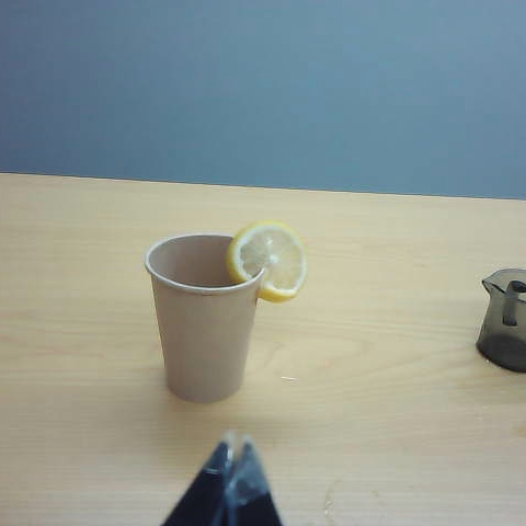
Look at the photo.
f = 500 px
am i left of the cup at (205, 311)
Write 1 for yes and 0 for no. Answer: 0
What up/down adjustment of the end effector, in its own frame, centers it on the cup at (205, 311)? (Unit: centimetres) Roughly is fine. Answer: The gripper should go 8 cm down.
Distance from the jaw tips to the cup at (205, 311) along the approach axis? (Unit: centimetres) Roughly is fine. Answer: Estimated 17 cm.
